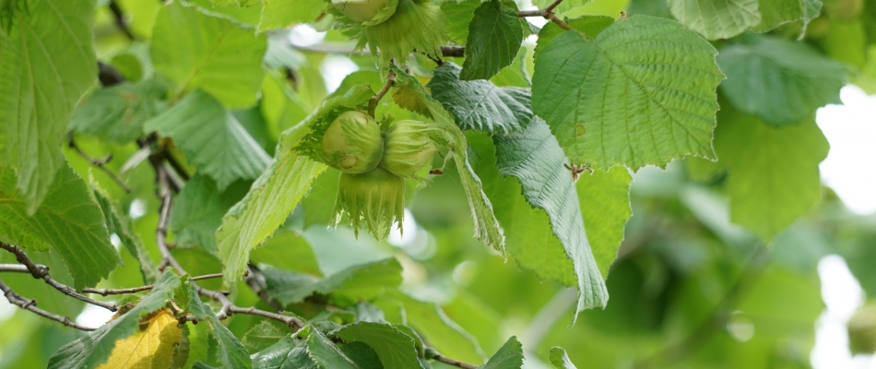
From where the picture was taken, the green leaf near x=275, y=192 is about 15 in away.
distance from the fuzzy leaf surface near x=628, y=93 to the green leaf near x=275, y=192 is roughly 5 in
The distance separating the frilled husk near x=371, y=201 and the surface at x=53, y=22 is roughly 5 in.
In this image, the depth of the fuzzy leaf surface near x=628, y=93 is roughly 15 in.
The distance between the lens and the frilled husk near x=371, y=201 is 14 in.
The surface at x=53, y=22 is at a depth of 13 in.
From the viewpoint of this photo, the surface at x=3, y=6 is 13 in away.
